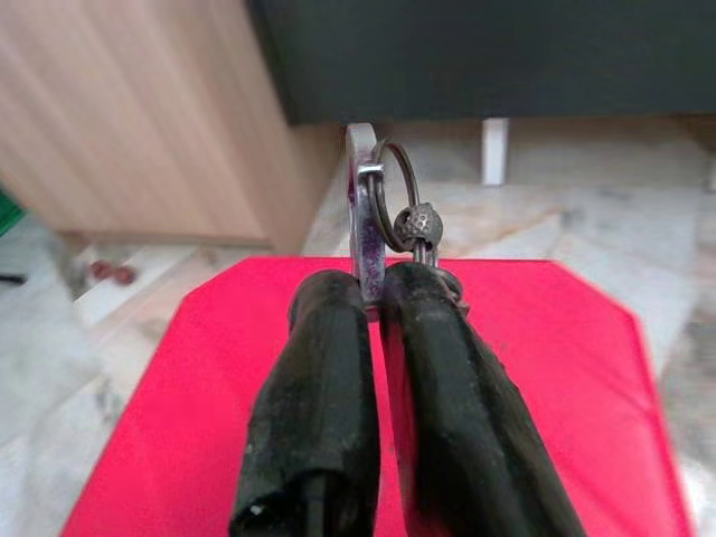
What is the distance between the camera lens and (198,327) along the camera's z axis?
0.264m

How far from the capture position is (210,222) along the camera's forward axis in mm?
826

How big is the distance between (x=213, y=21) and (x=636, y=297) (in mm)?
749

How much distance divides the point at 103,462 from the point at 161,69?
525 millimetres

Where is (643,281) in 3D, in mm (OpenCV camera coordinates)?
(463, 29, 729)

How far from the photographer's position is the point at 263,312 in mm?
263

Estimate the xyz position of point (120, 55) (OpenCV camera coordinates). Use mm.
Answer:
(-311, -273, 590)

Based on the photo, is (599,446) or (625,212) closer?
(599,446)

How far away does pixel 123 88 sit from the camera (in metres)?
0.633

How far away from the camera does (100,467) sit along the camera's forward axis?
8.85 inches

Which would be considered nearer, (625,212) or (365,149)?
(365,149)

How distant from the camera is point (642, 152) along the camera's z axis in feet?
2.938

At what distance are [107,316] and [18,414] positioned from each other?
0.708 ft

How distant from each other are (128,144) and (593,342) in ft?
2.422

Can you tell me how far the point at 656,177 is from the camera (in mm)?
850

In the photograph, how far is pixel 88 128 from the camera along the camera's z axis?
2.362 ft

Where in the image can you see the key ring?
(393, 207)

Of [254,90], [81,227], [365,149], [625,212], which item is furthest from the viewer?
[81,227]
